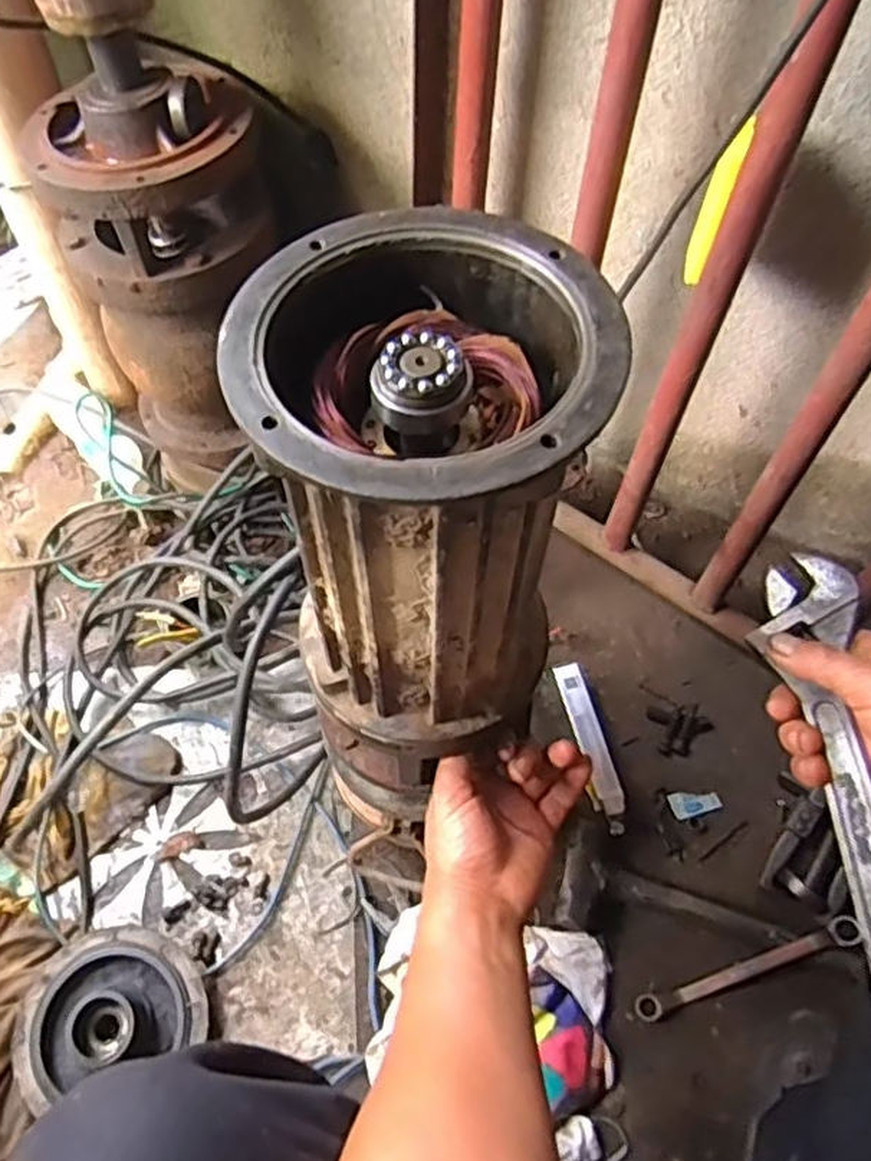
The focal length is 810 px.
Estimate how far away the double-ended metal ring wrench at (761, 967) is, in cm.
75.1
